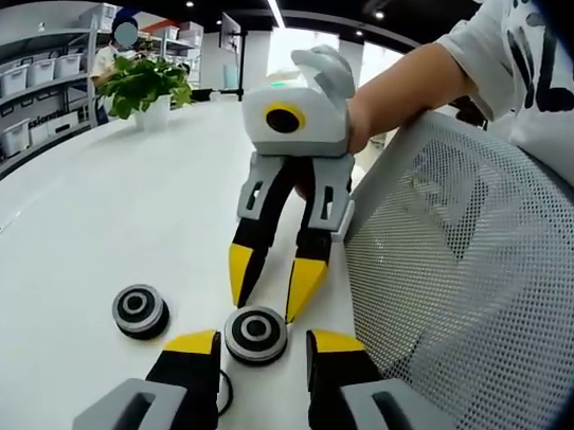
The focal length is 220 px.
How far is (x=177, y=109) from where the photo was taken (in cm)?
116.3

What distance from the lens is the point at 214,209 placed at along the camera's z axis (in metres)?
0.275

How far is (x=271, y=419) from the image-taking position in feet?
0.305

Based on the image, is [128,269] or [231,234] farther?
[231,234]

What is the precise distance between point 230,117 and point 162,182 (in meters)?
0.701

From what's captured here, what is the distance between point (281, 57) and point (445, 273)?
18.512 ft

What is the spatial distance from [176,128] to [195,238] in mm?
631

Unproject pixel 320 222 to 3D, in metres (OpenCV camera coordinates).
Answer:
(0.023, 0.005, 0.156)

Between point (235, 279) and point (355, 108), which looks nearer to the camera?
point (235, 279)

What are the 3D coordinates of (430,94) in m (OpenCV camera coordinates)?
(0.184, -0.155, 0.211)

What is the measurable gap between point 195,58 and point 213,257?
4.939 metres

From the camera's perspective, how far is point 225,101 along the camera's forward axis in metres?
1.644

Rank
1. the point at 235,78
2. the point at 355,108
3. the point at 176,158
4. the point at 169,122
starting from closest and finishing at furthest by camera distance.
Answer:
1. the point at 355,108
2. the point at 176,158
3. the point at 169,122
4. the point at 235,78

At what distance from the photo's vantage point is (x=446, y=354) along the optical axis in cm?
12.1

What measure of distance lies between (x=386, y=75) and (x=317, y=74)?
15.9 cm

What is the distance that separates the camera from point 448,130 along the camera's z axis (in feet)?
0.626

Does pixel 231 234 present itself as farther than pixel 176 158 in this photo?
No

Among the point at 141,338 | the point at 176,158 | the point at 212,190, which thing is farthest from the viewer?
the point at 176,158

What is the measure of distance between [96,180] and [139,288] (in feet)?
1.089

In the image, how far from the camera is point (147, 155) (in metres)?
0.434

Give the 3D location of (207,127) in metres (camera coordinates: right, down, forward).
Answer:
(-0.267, -0.302, 0.691)

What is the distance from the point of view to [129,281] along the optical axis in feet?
0.523

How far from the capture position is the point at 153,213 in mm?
250
